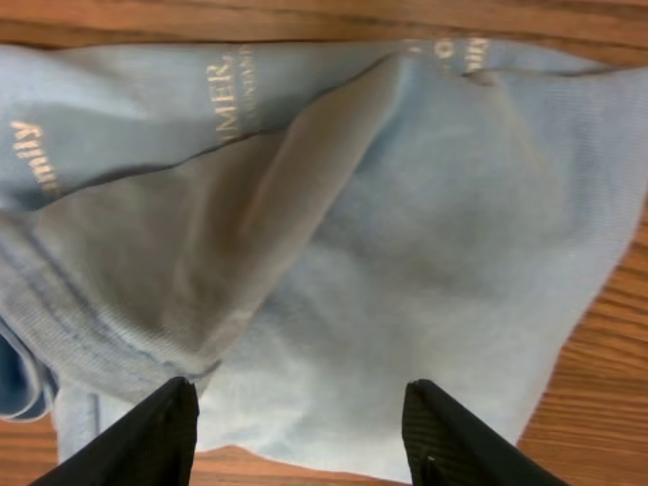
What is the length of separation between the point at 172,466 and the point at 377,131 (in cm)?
9.5

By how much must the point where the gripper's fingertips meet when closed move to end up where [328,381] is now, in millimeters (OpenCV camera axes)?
(7, 16, 64)

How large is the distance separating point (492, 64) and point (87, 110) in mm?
120

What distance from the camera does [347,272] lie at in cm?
14.4

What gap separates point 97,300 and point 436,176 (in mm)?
104

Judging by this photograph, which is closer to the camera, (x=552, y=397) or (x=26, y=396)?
(x=26, y=396)

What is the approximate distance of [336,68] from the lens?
0.128 metres

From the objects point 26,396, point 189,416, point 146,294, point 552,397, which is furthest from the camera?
point 552,397

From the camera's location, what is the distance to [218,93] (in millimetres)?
128

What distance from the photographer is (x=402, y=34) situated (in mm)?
126

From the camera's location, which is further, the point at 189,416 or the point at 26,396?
the point at 26,396

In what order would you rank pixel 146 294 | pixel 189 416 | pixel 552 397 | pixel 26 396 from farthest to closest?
pixel 552 397, pixel 26 396, pixel 146 294, pixel 189 416

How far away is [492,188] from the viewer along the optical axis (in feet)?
0.444

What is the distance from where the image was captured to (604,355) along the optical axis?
0.594 feet

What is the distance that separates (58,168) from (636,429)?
0.255m

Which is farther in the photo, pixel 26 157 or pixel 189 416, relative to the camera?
pixel 26 157

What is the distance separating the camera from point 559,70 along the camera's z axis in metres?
0.130

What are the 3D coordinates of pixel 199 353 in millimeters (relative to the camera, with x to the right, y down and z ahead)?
(-36, 32, 125)

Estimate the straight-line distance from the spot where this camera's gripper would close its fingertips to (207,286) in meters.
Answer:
0.047

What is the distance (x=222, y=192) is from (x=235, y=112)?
25 mm

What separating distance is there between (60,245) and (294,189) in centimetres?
6.8

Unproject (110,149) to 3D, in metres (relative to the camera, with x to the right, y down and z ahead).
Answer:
(-0.067, -0.029, 0.132)

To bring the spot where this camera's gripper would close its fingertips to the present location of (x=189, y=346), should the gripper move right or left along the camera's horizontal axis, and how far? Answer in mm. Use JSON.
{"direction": "left", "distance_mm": 33}

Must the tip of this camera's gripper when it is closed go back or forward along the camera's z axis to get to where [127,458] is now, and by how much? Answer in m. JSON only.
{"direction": "back", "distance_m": 0.035}

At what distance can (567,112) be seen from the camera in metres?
0.130

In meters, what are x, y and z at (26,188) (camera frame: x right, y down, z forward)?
(-0.095, -0.017, 0.134)

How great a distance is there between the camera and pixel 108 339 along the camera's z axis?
0.398 ft
